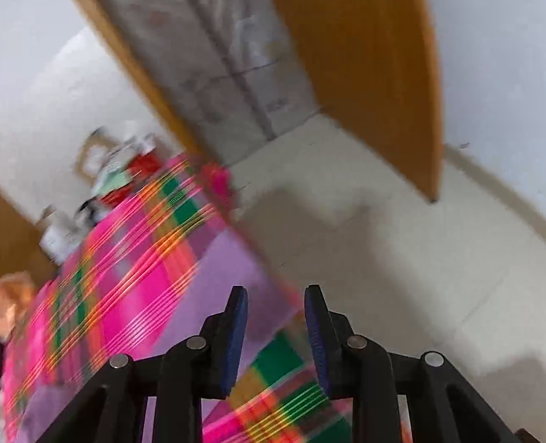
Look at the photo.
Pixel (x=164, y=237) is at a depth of 26 centimetres.
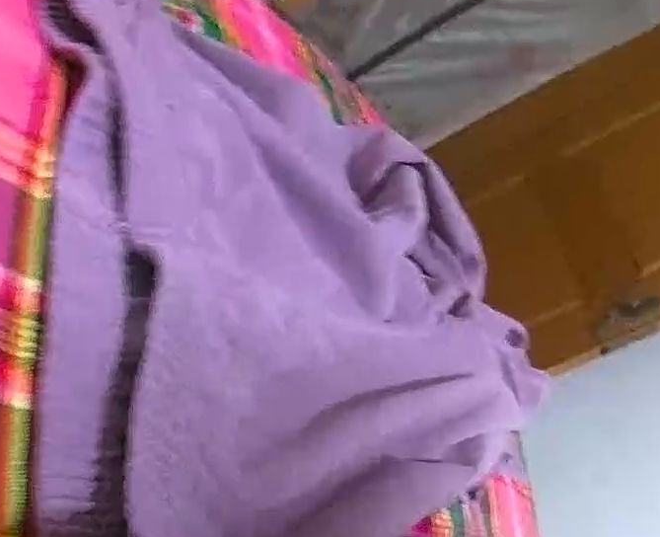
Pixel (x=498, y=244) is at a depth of 169 centimetres.
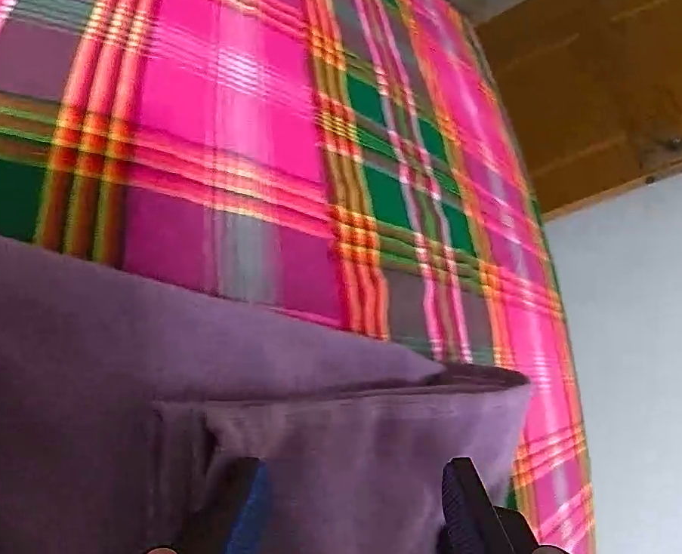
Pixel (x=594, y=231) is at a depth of 127 centimetres.
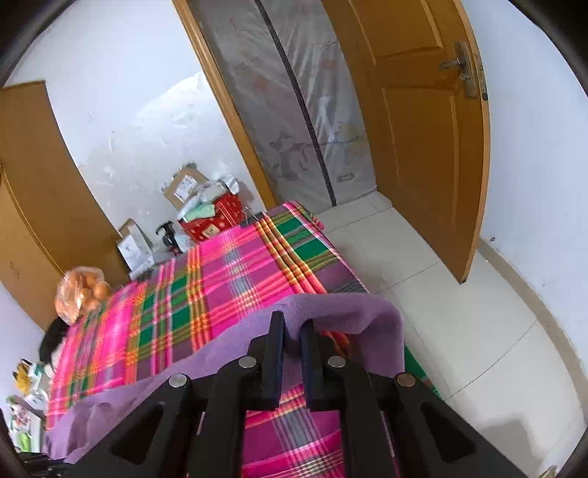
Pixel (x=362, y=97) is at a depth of 113 centimetres.
